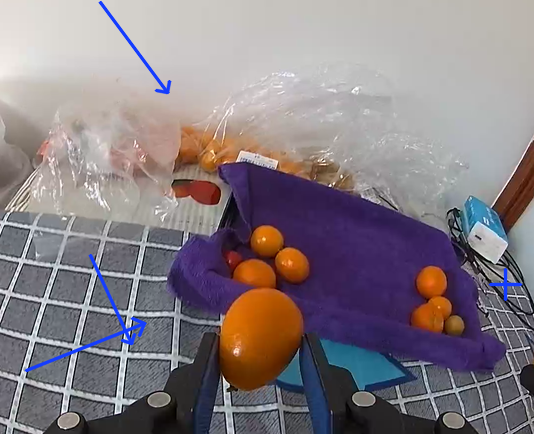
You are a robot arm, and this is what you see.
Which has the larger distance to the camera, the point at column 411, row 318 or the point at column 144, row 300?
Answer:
The point at column 411, row 318.
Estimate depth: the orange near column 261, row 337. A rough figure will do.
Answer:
~103 millimetres.
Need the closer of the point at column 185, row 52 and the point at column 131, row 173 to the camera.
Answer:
The point at column 131, row 173.
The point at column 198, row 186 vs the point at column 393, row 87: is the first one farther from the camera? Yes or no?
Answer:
No.
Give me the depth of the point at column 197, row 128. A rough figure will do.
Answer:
~436 millimetres.
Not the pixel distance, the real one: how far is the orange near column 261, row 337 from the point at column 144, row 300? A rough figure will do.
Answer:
~179 millimetres.
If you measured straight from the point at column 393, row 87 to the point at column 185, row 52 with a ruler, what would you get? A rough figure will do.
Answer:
~343 millimetres.
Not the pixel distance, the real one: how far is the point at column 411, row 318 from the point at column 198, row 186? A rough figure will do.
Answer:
~310 millimetres.
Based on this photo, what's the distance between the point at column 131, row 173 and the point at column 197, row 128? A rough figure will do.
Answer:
~150 millimetres.
